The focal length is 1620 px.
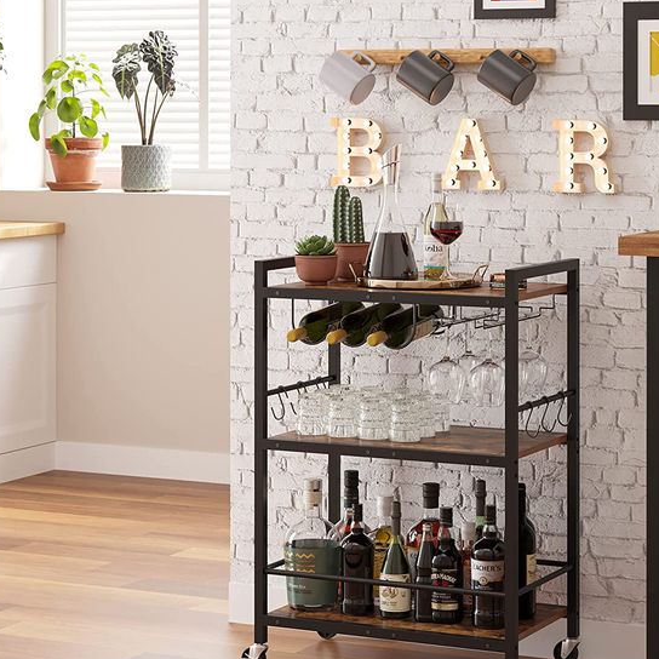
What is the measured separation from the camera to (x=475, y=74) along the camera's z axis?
13.7 feet

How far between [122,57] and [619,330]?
2.97m

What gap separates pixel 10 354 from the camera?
20.4 feet

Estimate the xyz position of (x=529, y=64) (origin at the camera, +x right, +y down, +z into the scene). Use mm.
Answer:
(503, -664, 4041)

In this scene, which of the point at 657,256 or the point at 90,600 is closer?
the point at 657,256

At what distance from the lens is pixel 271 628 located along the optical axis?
444 centimetres

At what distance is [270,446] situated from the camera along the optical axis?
403 cm

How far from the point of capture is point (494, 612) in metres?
3.86

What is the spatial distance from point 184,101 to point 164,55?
26 cm

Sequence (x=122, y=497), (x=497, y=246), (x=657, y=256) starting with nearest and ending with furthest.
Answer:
1. (x=657, y=256)
2. (x=497, y=246)
3. (x=122, y=497)

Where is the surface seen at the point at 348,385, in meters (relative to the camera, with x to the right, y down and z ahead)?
(0.05, 0.15, 4.30)

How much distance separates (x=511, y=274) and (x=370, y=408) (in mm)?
542

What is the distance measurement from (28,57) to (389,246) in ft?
10.3

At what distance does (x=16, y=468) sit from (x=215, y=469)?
2.52 ft

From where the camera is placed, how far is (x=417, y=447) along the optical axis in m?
3.85

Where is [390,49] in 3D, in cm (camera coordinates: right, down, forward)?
(16, -74, 426)

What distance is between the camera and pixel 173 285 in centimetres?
626

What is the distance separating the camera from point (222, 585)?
4.82 meters

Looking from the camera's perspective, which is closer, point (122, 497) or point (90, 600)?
point (90, 600)

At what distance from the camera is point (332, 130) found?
4371mm

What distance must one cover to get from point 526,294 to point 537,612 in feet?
2.74

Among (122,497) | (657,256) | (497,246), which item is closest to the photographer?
(657,256)

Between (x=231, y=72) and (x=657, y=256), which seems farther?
(x=231, y=72)
